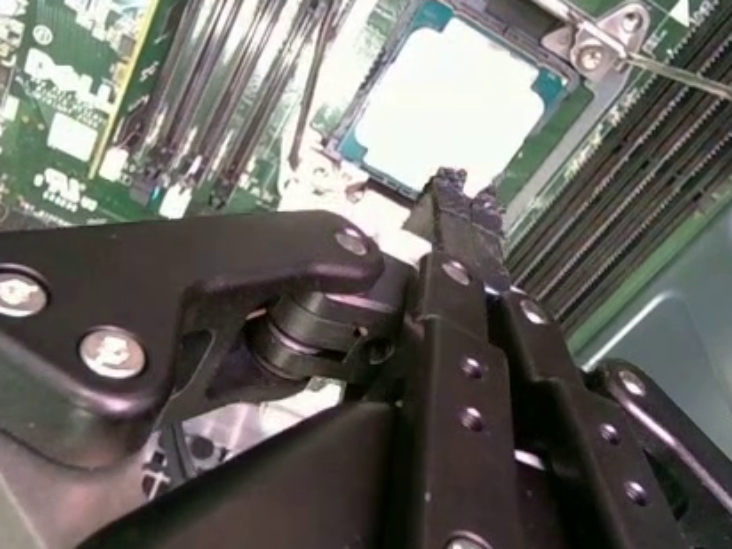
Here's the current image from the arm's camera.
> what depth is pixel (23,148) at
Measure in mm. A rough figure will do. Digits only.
226
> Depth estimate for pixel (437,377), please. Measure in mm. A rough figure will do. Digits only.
86
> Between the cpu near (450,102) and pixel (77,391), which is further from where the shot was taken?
cpu near (450,102)
